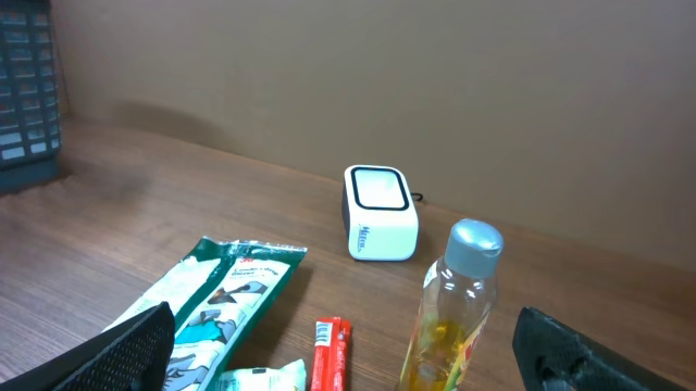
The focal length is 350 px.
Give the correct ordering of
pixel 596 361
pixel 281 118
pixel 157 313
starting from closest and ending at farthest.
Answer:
pixel 596 361 < pixel 157 313 < pixel 281 118

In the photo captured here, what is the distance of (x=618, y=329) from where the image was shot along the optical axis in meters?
0.39

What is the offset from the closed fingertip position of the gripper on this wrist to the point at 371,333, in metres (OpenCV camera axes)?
(0.026, 0.101, 0.248)

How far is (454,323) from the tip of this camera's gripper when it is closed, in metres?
0.14

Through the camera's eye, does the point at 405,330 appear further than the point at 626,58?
No

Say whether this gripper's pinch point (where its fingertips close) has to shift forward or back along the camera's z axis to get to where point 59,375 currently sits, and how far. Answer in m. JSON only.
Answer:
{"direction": "back", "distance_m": 0.036}

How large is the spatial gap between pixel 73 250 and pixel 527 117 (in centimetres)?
63.1

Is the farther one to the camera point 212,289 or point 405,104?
point 405,104

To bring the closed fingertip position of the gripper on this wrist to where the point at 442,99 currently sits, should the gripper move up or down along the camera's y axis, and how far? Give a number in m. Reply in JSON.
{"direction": "up", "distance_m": 0.188}

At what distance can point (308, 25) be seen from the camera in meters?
0.60

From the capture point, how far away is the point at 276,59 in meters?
0.65

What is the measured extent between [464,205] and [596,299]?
0.24 m

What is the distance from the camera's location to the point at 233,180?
2.078 feet

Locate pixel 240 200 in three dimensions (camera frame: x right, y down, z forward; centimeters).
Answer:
(-16.6, 0.9, 56.6)

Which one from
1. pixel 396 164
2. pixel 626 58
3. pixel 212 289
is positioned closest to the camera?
pixel 212 289

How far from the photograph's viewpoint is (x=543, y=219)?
57.5cm

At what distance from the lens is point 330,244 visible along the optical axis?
18.81 inches

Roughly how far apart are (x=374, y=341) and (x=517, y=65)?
433 millimetres

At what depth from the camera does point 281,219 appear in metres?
0.53

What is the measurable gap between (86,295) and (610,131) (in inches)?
26.66

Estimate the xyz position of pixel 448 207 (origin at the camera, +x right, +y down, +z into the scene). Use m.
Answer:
(0.185, 0.024, 0.627)

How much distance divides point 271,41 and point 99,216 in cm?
40.3

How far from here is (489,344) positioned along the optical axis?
13.65 inches

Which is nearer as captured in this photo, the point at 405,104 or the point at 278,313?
the point at 278,313

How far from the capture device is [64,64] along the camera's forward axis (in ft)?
2.84

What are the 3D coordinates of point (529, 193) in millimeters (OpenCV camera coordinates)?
(299, -1, 569)

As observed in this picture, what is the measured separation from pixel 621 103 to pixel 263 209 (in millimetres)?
531
